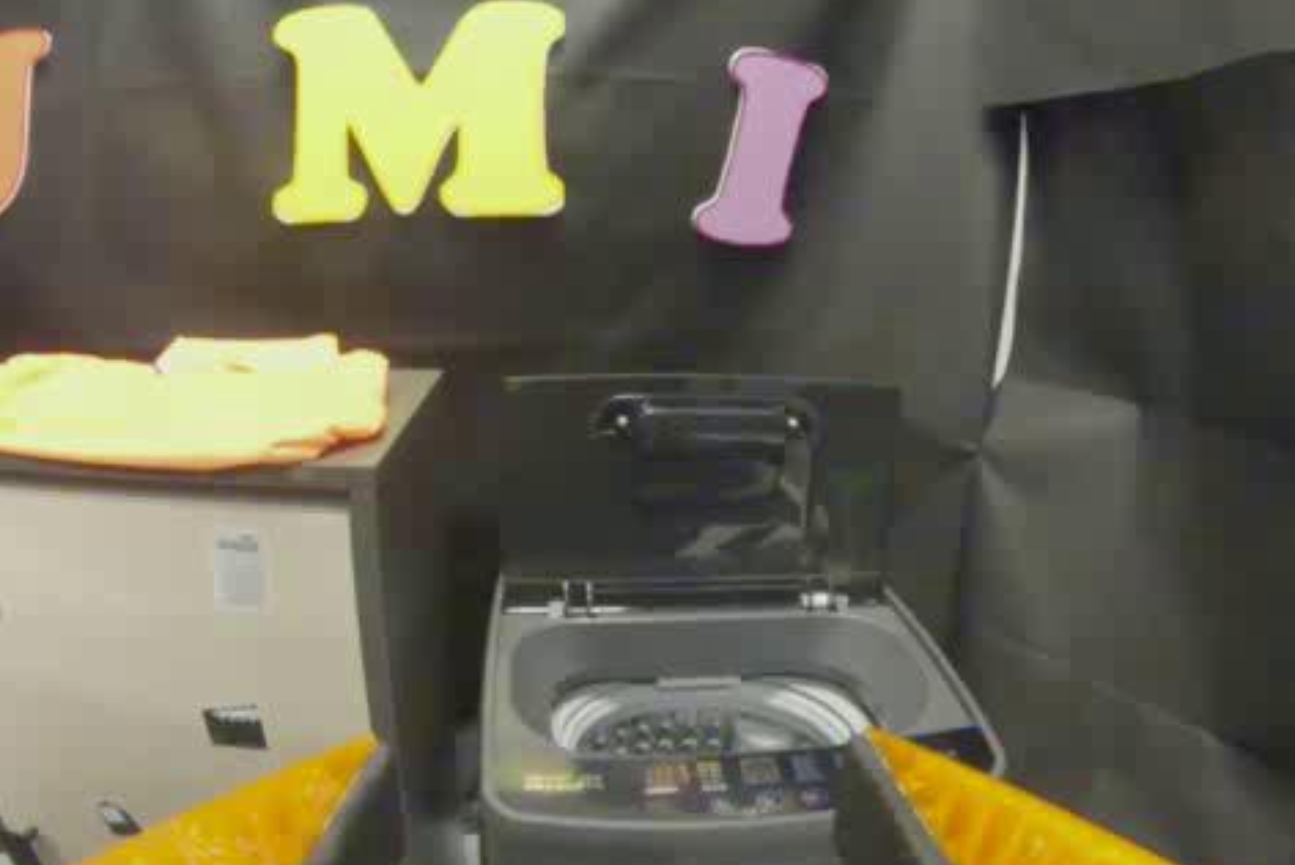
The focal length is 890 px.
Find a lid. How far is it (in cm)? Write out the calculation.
Location: (701, 481)
Endpoints: (503, 486), (890, 486)
Span in the image = 890 - 503 = 387 px
True span ≈ 34.4 cm
Distance = focal length * true span / span in the image = 890 * 34.4 / 387 = 79.1 cm
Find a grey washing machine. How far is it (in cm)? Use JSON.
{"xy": [711, 646], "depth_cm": 75.9}
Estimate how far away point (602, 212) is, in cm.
107.3
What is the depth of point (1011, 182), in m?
1.04
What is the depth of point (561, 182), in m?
1.04
